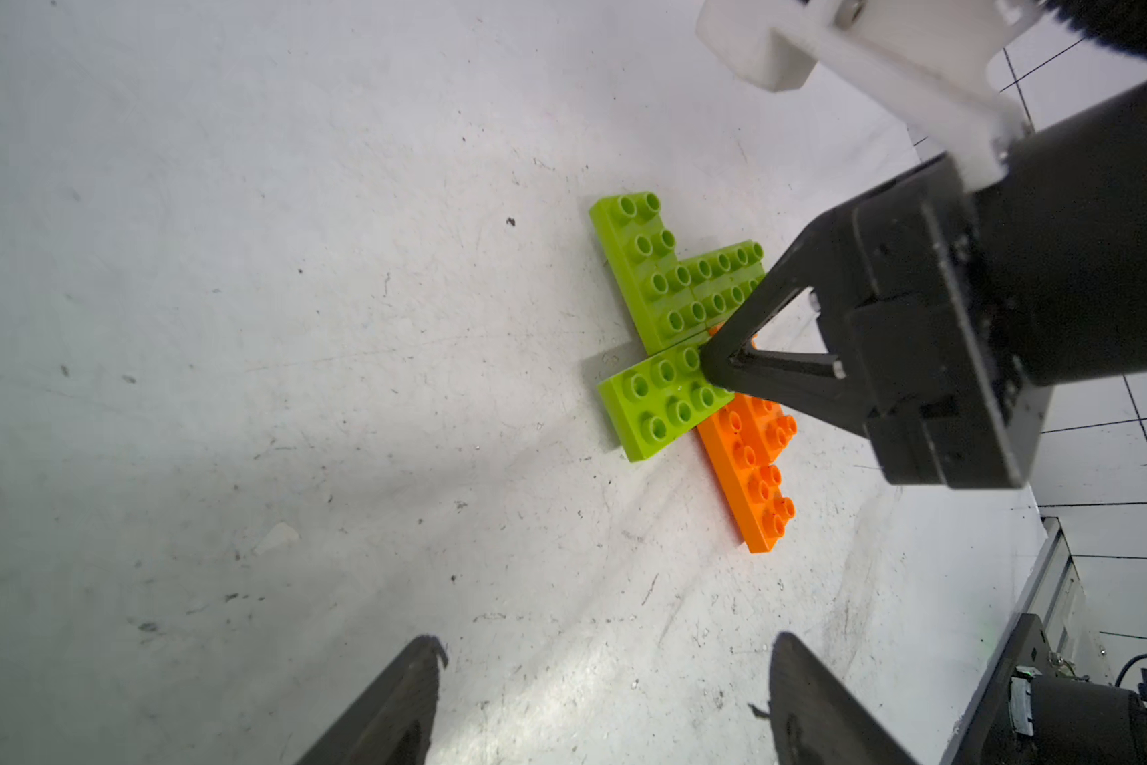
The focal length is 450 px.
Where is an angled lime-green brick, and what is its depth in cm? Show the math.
Position in the image: (660, 397)
Opposite edges: (649, 359), (686, 432)
Size in the image = sqrt((686 - 649)^2 + (432 - 359)^2) = 82 px
True size ≈ 3.0 cm
Distance from the camera = focal length * true size / size in the image = 450 * 3.0 / 82 = 16.5 cm
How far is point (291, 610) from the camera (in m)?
0.112
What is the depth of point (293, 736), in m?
0.107
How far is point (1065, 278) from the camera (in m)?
0.094
